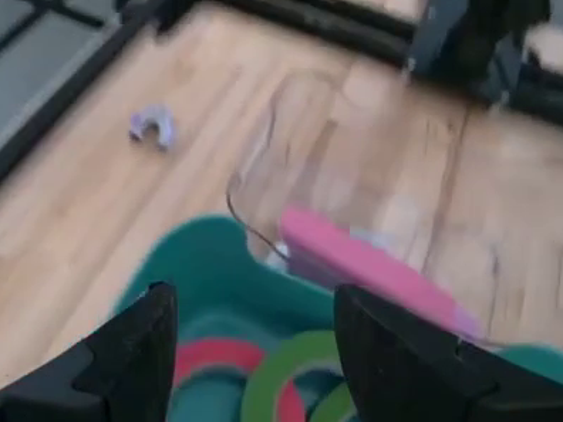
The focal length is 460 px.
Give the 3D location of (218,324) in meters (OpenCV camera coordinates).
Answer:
(-0.052, 0.092, 0.368)

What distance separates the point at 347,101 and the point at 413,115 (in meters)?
0.07

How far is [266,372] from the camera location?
1.030ft

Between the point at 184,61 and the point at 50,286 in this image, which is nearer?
the point at 50,286

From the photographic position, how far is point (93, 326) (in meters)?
0.36

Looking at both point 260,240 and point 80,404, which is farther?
point 260,240

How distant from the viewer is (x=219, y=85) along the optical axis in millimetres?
523

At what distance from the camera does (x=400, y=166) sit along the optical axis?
0.51m

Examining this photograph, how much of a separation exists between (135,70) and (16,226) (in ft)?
0.75

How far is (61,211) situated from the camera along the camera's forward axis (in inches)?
16.06

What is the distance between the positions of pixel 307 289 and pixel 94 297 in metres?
0.18

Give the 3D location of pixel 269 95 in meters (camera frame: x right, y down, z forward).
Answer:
(-0.016, -0.130, 0.528)

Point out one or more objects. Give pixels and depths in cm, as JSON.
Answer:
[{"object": "red tape roll", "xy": [216, 363], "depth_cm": 33.2}]

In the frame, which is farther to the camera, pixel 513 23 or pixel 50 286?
pixel 513 23

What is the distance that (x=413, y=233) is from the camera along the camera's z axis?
1.520ft

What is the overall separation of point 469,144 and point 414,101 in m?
0.08

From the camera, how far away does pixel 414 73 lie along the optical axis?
574 millimetres

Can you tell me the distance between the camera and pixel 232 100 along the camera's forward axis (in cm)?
51.6
